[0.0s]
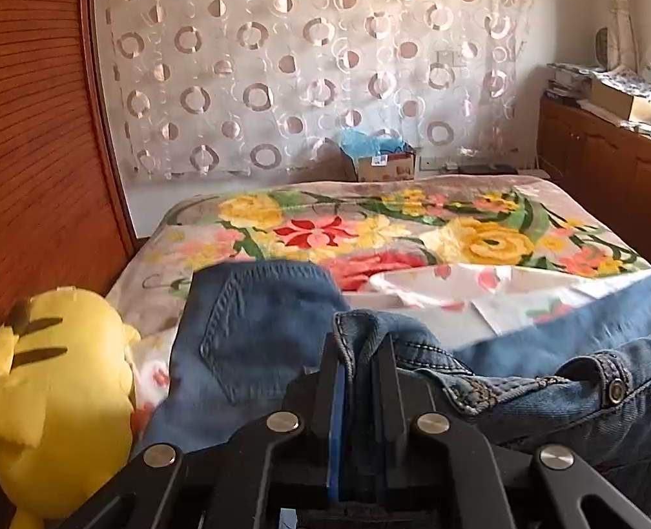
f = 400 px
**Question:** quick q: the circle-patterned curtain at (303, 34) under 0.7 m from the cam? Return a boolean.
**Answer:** False

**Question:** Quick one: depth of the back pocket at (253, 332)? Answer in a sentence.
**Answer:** In this image, the depth of the back pocket at (253, 332) is roughly 0.33 m.

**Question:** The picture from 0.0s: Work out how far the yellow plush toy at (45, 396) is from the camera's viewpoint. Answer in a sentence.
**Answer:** The camera is separated from the yellow plush toy at (45, 396) by 0.38 m.

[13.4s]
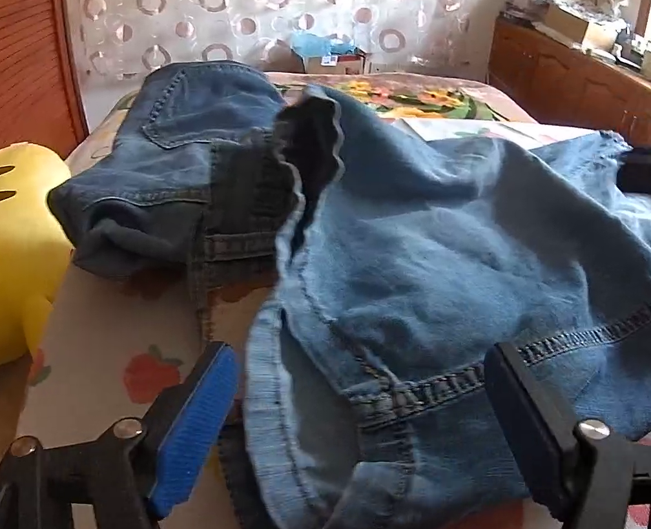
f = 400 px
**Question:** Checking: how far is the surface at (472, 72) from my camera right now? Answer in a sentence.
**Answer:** Along the camera's viewing axis, the surface at (472, 72) is 2.00 m out.

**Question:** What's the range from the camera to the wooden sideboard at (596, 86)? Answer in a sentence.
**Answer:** The camera is separated from the wooden sideboard at (596, 86) by 1.29 m.

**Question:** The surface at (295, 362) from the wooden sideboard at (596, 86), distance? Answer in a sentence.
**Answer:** The estimated distance from the wooden sideboard at (596, 86) to the surface at (295, 362) is 1.82 m.

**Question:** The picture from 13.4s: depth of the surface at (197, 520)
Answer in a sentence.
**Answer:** The surface at (197, 520) is at a depth of 0.14 m.

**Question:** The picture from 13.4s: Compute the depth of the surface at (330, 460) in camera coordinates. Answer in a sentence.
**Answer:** The camera sees the surface at (330, 460) at a depth of 0.12 m.

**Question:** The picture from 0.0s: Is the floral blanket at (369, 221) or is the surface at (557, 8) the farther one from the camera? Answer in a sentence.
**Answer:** As for the floral blanket at (369, 221) and the surface at (557, 8), the farther away is the surface at (557, 8).

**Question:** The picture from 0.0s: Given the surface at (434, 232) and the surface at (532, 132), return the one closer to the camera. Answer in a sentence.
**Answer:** Comparing how far the surface at (434, 232) and the surface at (532, 132) are from the camera, the nearer is the surface at (434, 232).

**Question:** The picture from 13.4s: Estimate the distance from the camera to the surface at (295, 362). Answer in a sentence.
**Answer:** The depth of the surface at (295, 362) is 0.14 m.

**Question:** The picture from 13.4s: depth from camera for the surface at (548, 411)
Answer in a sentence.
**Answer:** The range from the camera to the surface at (548, 411) is 0.07 m.

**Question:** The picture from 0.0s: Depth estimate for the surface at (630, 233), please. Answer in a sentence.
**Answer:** Seen from the camera, the surface at (630, 233) lies at a depth of 1.37 m.

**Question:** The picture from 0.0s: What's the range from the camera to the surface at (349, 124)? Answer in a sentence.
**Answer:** The picture puts the surface at (349, 124) at a depth of 1.93 m.

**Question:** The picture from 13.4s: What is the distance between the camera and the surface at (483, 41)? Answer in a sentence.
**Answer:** The surface at (483, 41) has a depth from the camera of 1.88 m.

